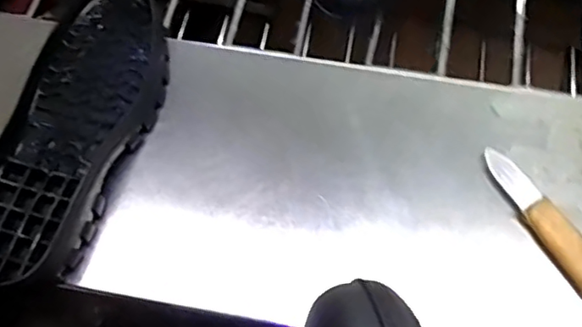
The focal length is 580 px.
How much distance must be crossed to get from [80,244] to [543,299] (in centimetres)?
36.0

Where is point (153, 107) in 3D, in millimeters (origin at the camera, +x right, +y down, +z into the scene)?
(-120, -49, 508)

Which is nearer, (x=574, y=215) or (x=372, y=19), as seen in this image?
(x=574, y=215)

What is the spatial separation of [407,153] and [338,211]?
0.074 meters

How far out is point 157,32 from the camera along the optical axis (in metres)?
0.531

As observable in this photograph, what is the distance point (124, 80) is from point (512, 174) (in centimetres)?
34.2

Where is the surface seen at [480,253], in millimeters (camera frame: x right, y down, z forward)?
(151, 71, 464)

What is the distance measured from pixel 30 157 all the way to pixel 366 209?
0.274 metres

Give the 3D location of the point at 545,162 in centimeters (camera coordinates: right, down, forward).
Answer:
(21.2, -0.1, 48.3)

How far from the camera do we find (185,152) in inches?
19.82

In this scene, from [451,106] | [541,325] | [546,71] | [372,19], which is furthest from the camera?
[546,71]

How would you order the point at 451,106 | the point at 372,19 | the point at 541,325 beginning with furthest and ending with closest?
the point at 372,19 > the point at 451,106 > the point at 541,325

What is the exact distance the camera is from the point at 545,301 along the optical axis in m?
0.449

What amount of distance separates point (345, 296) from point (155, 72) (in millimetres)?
264

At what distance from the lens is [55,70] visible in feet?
1.690

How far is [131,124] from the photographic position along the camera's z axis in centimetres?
48.5

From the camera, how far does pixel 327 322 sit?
0.392m

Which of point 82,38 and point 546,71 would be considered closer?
point 82,38

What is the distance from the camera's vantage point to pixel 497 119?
19.44 inches

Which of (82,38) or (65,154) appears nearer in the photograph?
(65,154)

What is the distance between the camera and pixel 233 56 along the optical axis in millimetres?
529

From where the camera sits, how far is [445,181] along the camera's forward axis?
47.5 cm

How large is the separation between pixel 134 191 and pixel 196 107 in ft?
0.301
